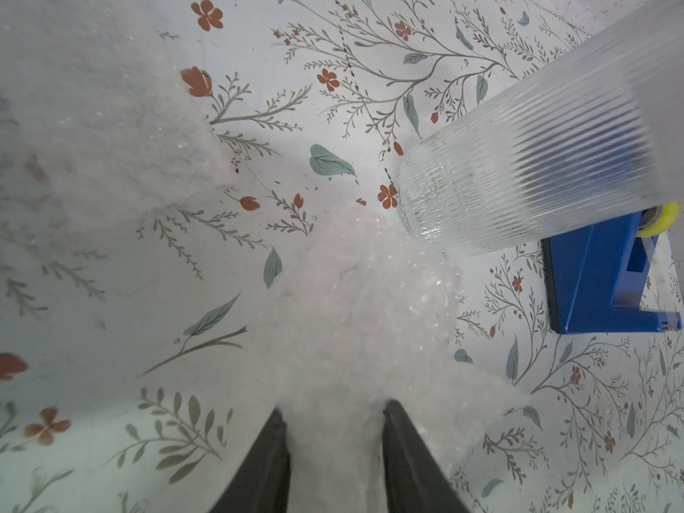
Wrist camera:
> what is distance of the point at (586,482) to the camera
23.1 centimetres
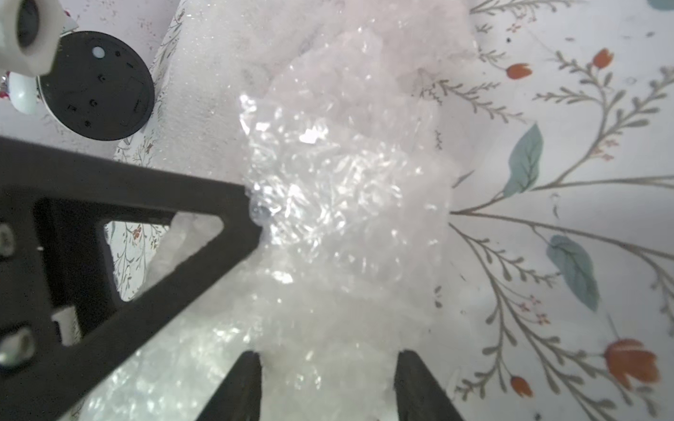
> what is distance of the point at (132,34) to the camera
51.8 centimetres
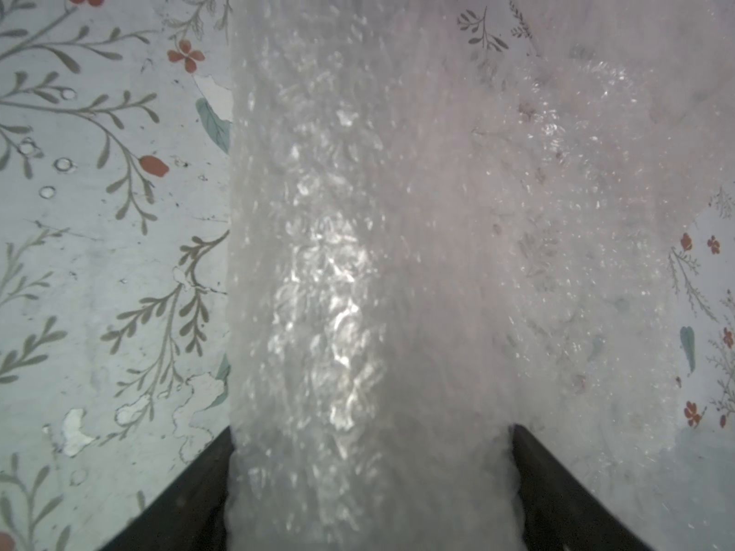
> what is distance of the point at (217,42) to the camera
15.4 centimetres
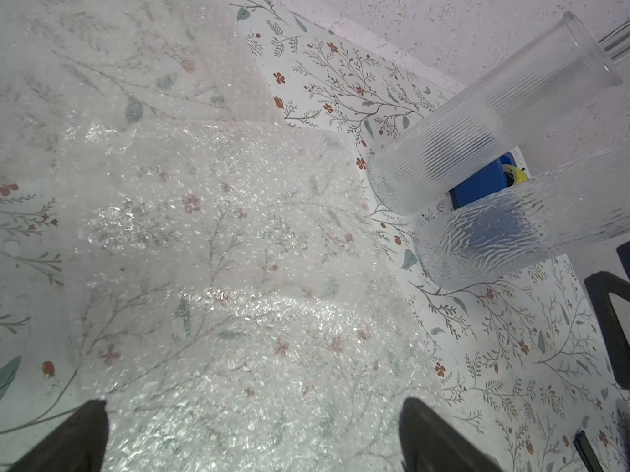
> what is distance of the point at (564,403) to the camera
42.0 centimetres
